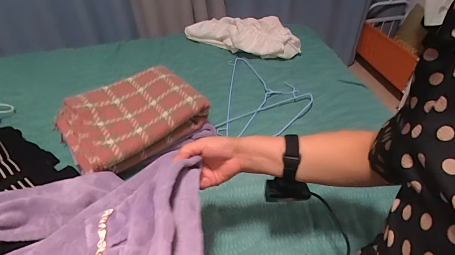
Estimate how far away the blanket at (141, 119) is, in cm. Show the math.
Edge pixels: (73, 157), (200, 93)
Actual size ≈ 36.1 cm
Size in the image = √((200 - 73)² + (157 - 93)²) = 142 px
Focal length ≈ 280 px
Depth = focal length · actual size / size in the image = 280 · 36.1 / 142 = 71.2 cm
